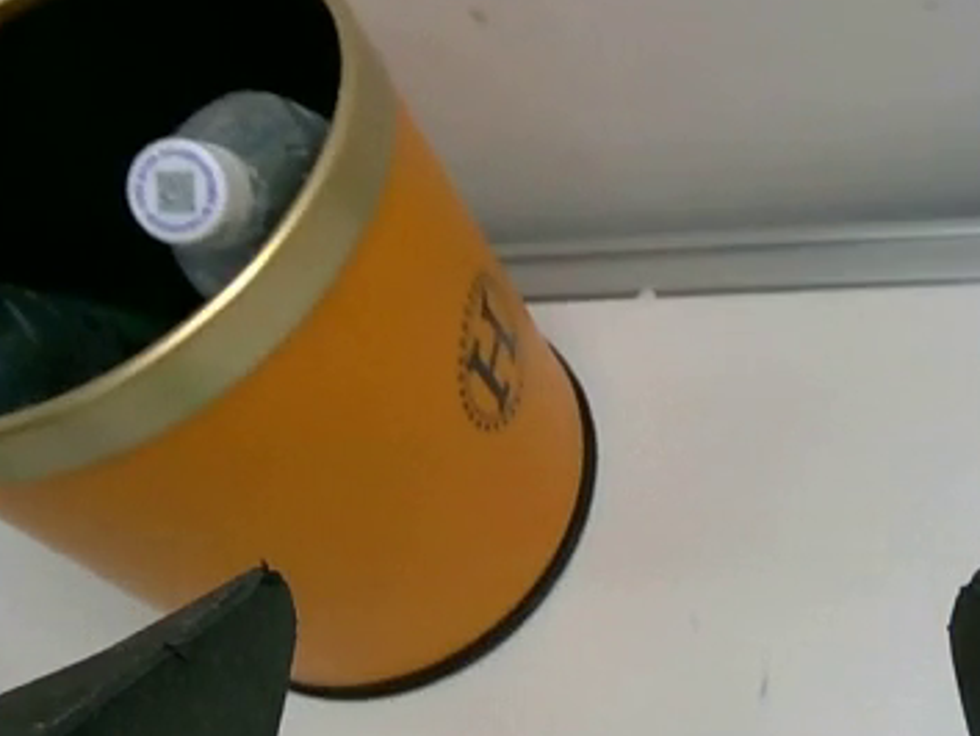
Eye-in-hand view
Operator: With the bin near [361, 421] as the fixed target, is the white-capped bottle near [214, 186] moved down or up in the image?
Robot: down
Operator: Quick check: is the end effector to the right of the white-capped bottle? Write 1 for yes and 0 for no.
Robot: 1
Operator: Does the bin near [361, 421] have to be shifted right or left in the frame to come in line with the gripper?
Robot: right
